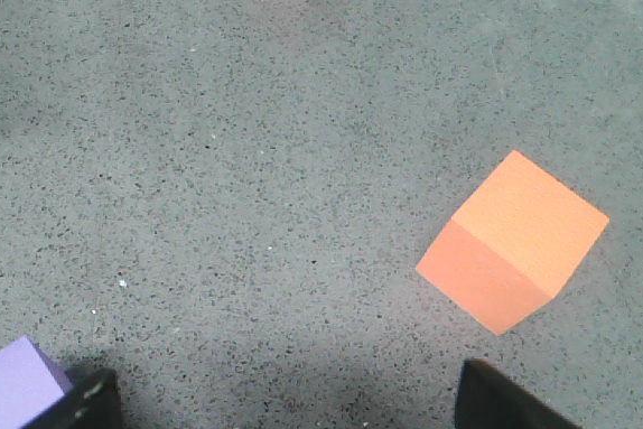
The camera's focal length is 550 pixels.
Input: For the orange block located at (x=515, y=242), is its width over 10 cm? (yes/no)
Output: No
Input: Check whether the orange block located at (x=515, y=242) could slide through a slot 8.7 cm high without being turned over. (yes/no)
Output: Yes
